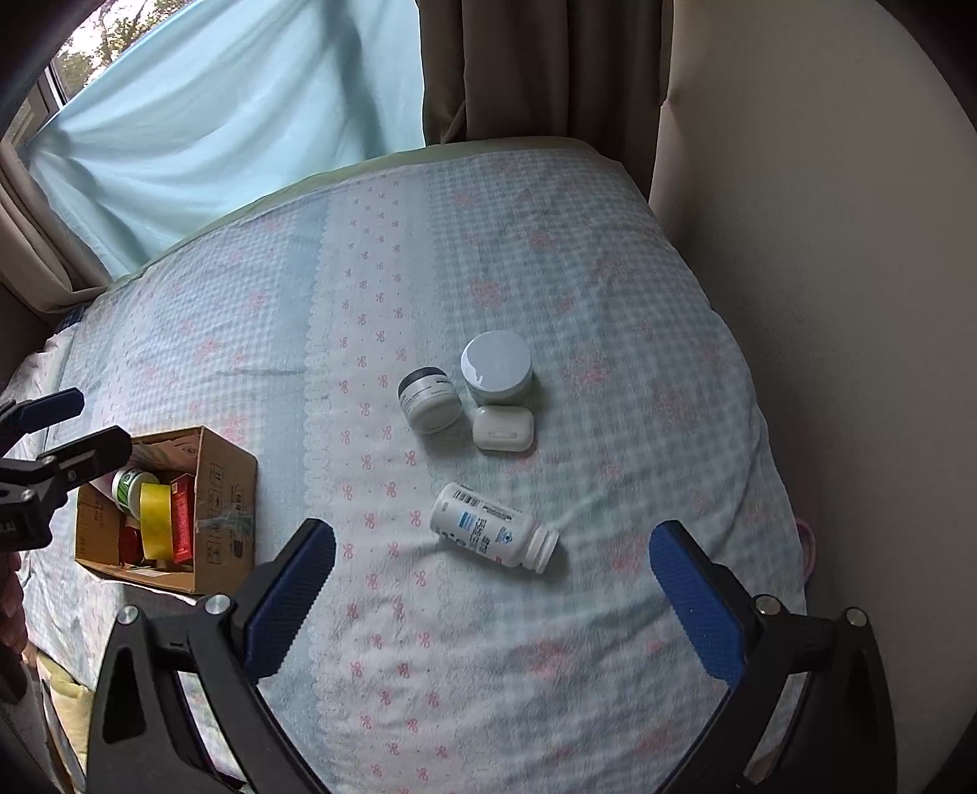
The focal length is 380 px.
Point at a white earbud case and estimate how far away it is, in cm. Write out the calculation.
Location: (503, 429)
Endpoints: (472, 428), (534, 430)
Span in pixels = sqrt((534 - 472)^2 + (430 - 428)^2) = 62 px
True span ≈ 6.0 cm
Depth = focal length * true span / span in pixels = 380 * 6.0 / 62 = 36.8 cm
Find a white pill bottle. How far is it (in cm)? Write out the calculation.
Location: (491, 526)
Endpoints: (434, 504), (551, 557)
Span in pixels = sqrt((551 - 434)^2 + (557 - 504)^2) = 128 px
True span ≈ 10.6 cm
Depth = focal length * true span / span in pixels = 380 * 10.6 / 128 = 31.5 cm
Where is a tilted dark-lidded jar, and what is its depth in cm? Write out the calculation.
Location: (428, 400)
Endpoints: (415, 370), (443, 429)
Span in pixels = sqrt((443 - 415)^2 + (429 - 370)^2) = 65 px
True span ≈ 6.3 cm
Depth = focal length * true span / span in pixels = 380 * 6.3 / 65 = 36.8 cm
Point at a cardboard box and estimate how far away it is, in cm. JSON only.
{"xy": [225, 488], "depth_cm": 31.2}
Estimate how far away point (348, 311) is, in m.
0.45
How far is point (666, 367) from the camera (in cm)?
37.4
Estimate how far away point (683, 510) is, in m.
0.32
